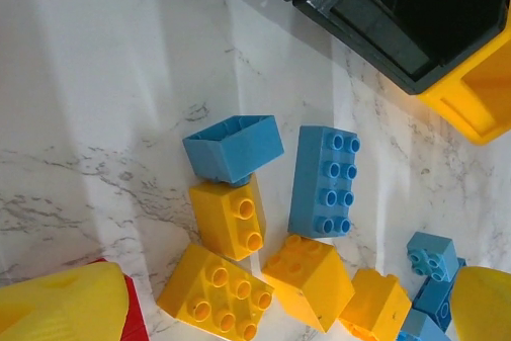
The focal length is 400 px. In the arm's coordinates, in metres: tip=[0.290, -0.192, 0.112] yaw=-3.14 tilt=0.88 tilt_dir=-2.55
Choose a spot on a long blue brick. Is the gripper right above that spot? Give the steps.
Long blue brick: pixel (324, 180)
Where the gripper would land: (121, 217)
Offset right in the picture ≈ 0.107 m
Offset up in the picture ≈ 0.010 m
Picture right, in the arm's axes = (cos(yaw), sin(yaw)) = (cos(-3.14), sin(-3.14)) = (-1.000, -0.002)
Picture up, in the arm's axes = (-sin(yaw), cos(yaw)) = (0.002, -1.000)
Move = offset right × picture right + offset up × picture up = 0.107 × (-1.000, -0.002) + 0.010 × (0.002, -1.000) = (-0.107, -0.010) m
Goal = tip + move = (0.290, -0.192) + (-0.107, -0.010) = (0.183, -0.202) m
Length of the move = √((-0.107)² + (-0.010)²) = 0.107 m
Lined up (within 0.02 m)? 0.107 ≥ 0.02, so no
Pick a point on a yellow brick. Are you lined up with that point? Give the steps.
Yellow brick: pixel (228, 215)
Where the gripper would land: (121, 217)
Offset right in the picture ≈ 0.035 m
Offset up in the picture ≈ 0.001 m
Picture right, in the arm's axes = (cos(yaw), sin(yaw)) = (cos(-3.14), sin(-3.14)) = (-1.000, -0.002)
Picture up, in the arm's axes = (-sin(yaw), cos(yaw)) = (0.002, -1.000)
Move = offset right × picture right + offset up × picture up = 0.035 × (-1.000, -0.002) + 0.001 × (0.002, -1.000) = (-0.035, -0.001) m
Goal = tip + move = (0.290, -0.192) + (-0.035, -0.001) = (0.255, -0.193) m
Length of the move = √((-0.035)² + (-0.001)²) = 0.035 m
Lined up (within 0.02 m)? 0.035 ≥ 0.02, so no
